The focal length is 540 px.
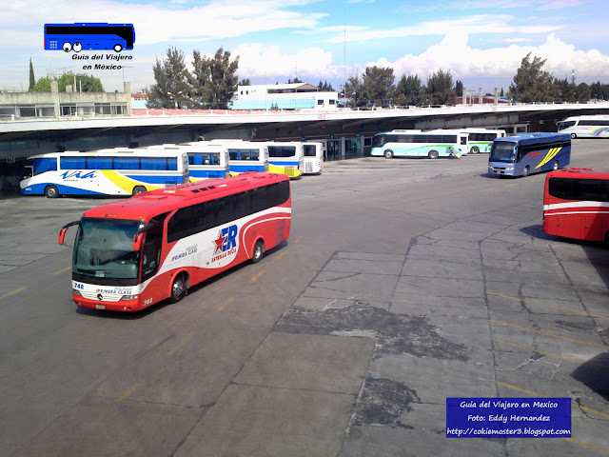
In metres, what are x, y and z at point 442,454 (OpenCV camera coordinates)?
(1.92, 3.15, 7.61)

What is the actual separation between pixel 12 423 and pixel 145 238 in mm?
5088

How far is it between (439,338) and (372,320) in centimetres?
167

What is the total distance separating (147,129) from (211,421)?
116 ft

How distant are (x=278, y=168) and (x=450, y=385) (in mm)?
31790

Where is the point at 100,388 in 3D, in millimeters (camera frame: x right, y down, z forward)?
(-3550, 2789, 9477)

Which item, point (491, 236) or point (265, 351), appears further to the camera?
point (491, 236)

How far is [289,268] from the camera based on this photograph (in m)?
17.2

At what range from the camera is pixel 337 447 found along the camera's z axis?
7715mm

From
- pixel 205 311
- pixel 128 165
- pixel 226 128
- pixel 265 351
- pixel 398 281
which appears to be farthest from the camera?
pixel 226 128

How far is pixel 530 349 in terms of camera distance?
36.8ft

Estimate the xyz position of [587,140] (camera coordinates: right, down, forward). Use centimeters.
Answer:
(3650, -1135, 7025)

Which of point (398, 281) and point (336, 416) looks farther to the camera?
point (398, 281)

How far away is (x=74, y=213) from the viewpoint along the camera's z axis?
27.1m

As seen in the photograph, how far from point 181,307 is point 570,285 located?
1104cm

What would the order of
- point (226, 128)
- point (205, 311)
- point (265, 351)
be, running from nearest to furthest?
point (265, 351) < point (205, 311) < point (226, 128)

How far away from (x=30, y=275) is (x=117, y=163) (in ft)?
53.1

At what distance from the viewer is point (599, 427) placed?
8266 mm

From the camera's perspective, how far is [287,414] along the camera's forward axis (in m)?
8.59

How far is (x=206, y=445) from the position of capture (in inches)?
306

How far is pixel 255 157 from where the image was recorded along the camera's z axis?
122 ft

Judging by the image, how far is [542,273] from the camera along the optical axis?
1692 cm

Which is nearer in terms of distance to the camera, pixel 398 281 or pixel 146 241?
pixel 146 241
